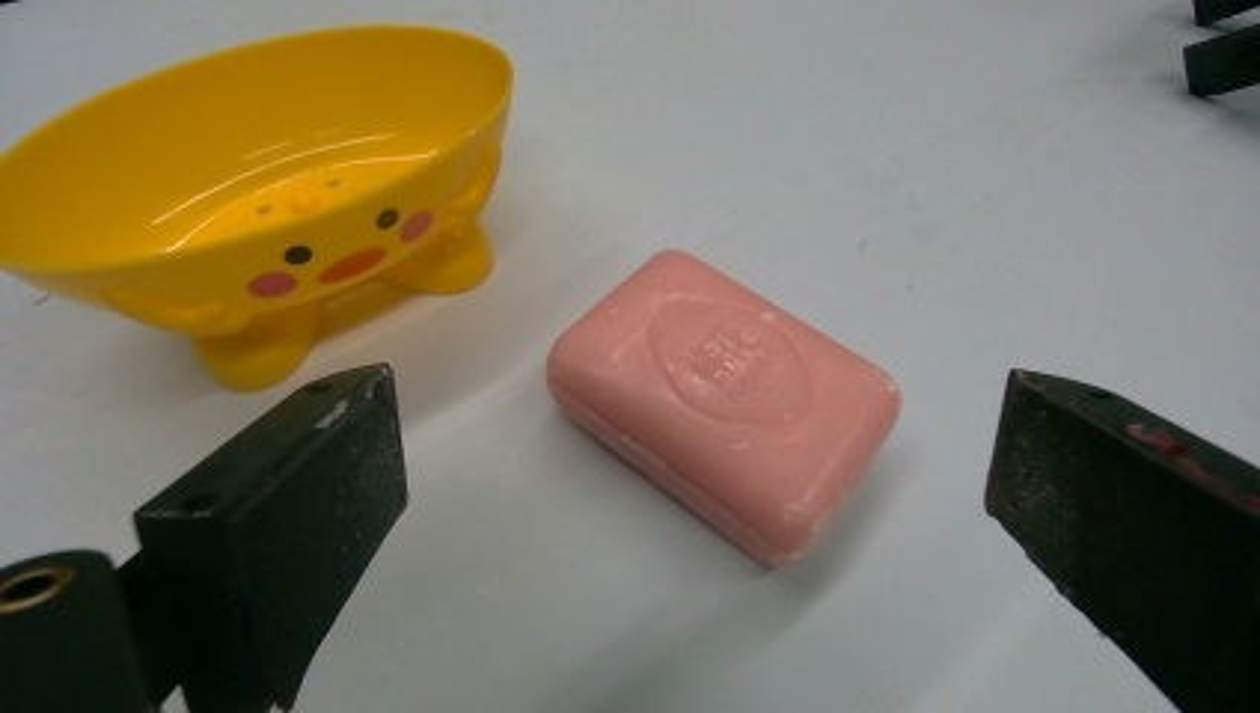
Which is nearer in depth, the soap bar at column 711, row 387 or the yellow duck bowl at column 274, row 173?
=> The soap bar is the nearer one.
I'm wondering whether the soap bar at column 711, row 387 is less wide than 10 cm.
=> yes
Please determine how far apart the yellow duck bowl at column 274, row 173 and the soap bar at column 711, row 387 are. Give it in cm. No need to be exact.
=> My estimate is 14 cm.
